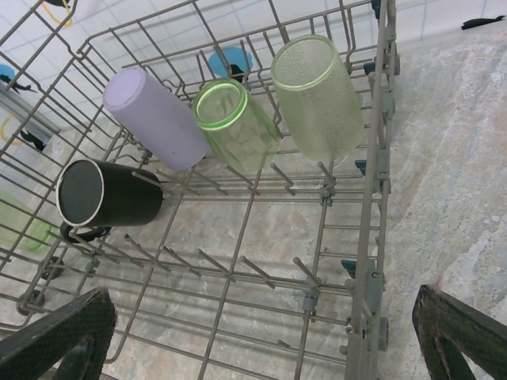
In the camera's image, would moving the green tumbler at pixel (240, 132) straight to the right head it toward the black mug at pixel (101, 195)?
No
Sweeping your eyes right to left across the picture, which one do you see second, the black mug at pixel (101, 195) or the green tumbler at pixel (240, 132)?
The black mug
